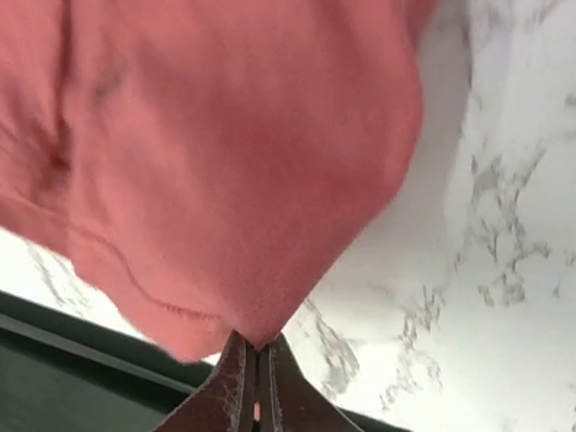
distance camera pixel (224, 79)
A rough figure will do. 163 millimetres
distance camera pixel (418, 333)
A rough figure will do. 175 millimetres
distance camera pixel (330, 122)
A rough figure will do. 149 millimetres
